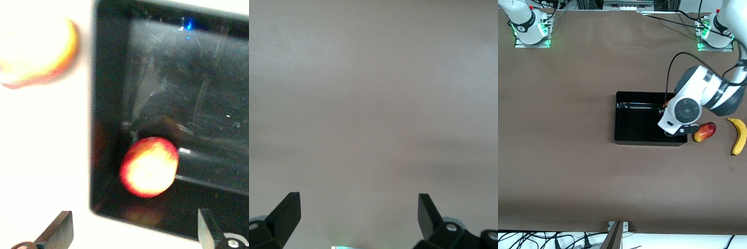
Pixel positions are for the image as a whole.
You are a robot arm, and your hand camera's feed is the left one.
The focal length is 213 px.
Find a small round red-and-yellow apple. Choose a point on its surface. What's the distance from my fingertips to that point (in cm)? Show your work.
Where the fingertips would meet: at (137, 214), depth ≈ 16.4 cm
Small round red-and-yellow apple: at (148, 173), depth ≈ 26.6 cm
Forward = object depth − fingertip depth = 26.6 − 16.4 = 10.2 cm
Right of the fingertips ≈ 0.9 cm
Down from the fingertips ≈ -1.3 cm
Straight-line distance = √(forward² + right² + down²) = √(10.2² + 0.9² + (-1.3)²) = 10.3 cm
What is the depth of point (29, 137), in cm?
36.6
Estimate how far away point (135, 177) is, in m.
0.271
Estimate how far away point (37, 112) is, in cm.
33.5
